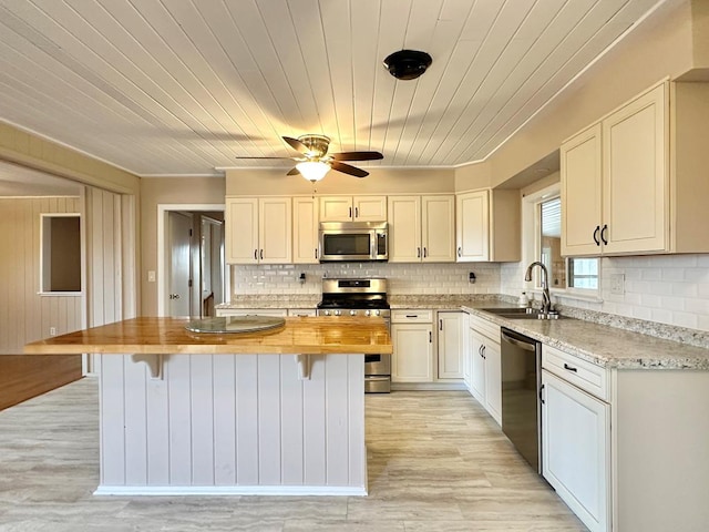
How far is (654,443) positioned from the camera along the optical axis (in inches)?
63.7

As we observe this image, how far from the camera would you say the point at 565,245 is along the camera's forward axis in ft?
8.16

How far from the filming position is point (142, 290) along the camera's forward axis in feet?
15.2

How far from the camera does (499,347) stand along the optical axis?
2.97 m

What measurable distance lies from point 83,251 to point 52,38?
10.6ft

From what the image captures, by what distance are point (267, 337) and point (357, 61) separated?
1.53 m

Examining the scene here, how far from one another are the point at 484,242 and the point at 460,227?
0.33m

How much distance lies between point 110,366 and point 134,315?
106 inches

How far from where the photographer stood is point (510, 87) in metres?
2.38

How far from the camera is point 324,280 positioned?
4.43m

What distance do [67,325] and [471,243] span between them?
5788mm

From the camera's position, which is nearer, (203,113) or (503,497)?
(503,497)

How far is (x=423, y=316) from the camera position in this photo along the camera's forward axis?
3.97 m

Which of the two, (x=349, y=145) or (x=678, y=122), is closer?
(x=678, y=122)

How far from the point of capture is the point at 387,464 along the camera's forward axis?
8.28 feet

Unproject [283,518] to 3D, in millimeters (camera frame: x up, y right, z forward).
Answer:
(-1313, -372, 1992)

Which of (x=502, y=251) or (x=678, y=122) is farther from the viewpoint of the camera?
(x=502, y=251)

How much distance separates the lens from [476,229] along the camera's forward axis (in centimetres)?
411

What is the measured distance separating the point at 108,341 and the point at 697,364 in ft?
8.50

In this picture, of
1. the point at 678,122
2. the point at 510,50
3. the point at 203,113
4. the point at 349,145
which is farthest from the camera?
the point at 349,145

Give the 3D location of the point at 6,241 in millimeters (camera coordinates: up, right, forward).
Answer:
(365, -5102, 5602)

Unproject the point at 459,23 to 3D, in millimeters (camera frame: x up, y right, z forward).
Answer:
(1111, 481, 1756)

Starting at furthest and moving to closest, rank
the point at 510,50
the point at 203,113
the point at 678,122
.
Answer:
the point at 203,113 > the point at 510,50 > the point at 678,122
